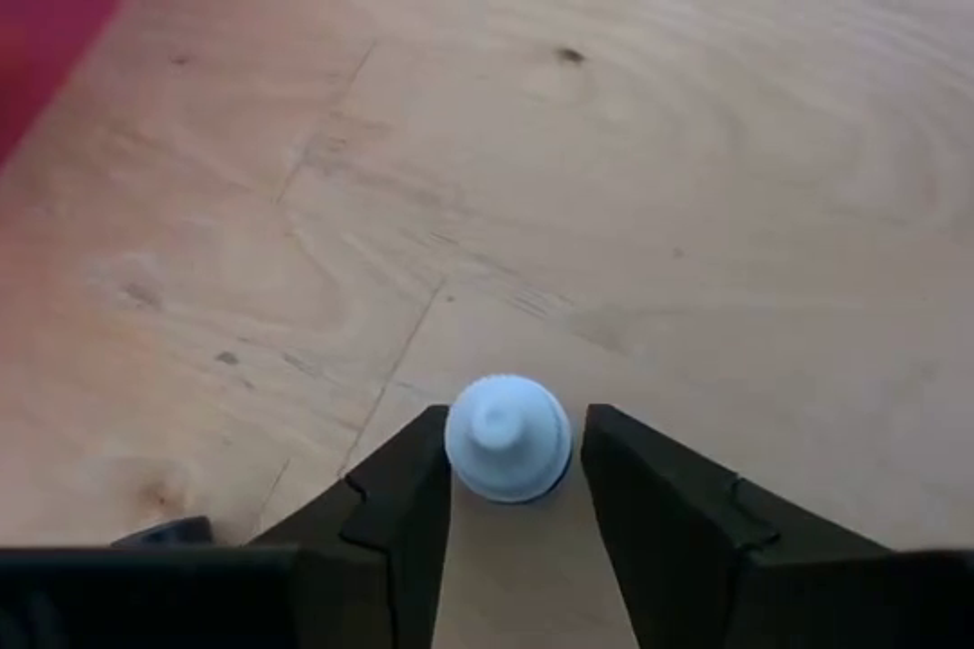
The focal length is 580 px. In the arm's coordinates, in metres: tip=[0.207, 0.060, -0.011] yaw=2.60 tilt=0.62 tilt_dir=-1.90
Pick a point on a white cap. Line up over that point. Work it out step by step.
White cap: at (509, 435)
Going straight down, the gripper lands at: (517, 425)
Offset right in the image ≈ -0.001 m
Offset up in the image ≈ -0.003 m
Image right, in the arm's axes = (cos(yaw), sin(yaw)) = (cos(2.60), sin(2.60)) = (-0.857, 0.516)
Image up, in the arm's axes = (-sin(yaw), cos(yaw)) = (-0.516, -0.857)
Move = offset right * image right + offset up * image up = -0.001 * (-0.857, 0.516) + (-0.003) * (-0.516, -0.857) = (0.002, 0.002) m
New position = tip + move = (0.207, 0.060) + (0.002, 0.002) = (0.209, 0.062) m
Length of the move = sqrt(0.002^2 + 0.002^2) = 0.003 m
Lined up before moving (within 0.02 m)? 0.003 < 0.02, so yes
